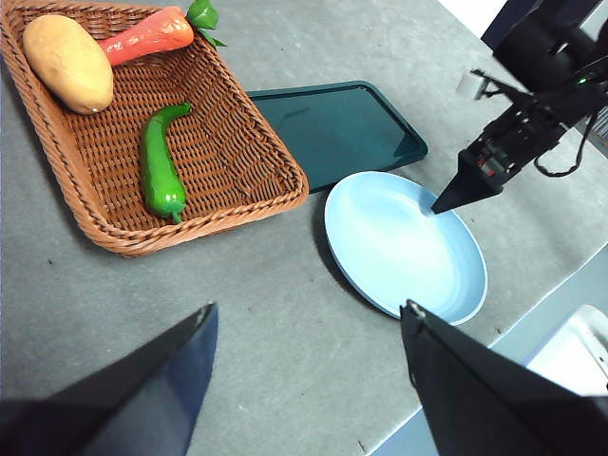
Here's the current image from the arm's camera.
- quick one: does the brown wicker basket located at column 247, row 123 move right or left to get to the blue plate located at column 403, row 247?
A) left
B) right
- B
- The potato is the destination. Which way should the pepper be pushed: left or right?
A) right
B) left
- B
- Horizontal position check: is the brown wicker basket located at column 247, row 123 right or left of the red-orange carrot in the image?
A) left
B) right
- B
- Would a 40cm advance along the gripper axis move the fingertips beyond the level of the potato?
A) No
B) Yes
- B
- Relative to the photo, should the blue plate located at column 403, row 247 be pushed down or up so it arrives at the brown wicker basket located at column 247, row 123?
A) up
B) down
- A
- On screen, must the potato move down or up to reach the pepper?
A) down
B) up
- A
- gripper needs to close in on the red-orange carrot — up or down in the frame?
A) down
B) up
- B
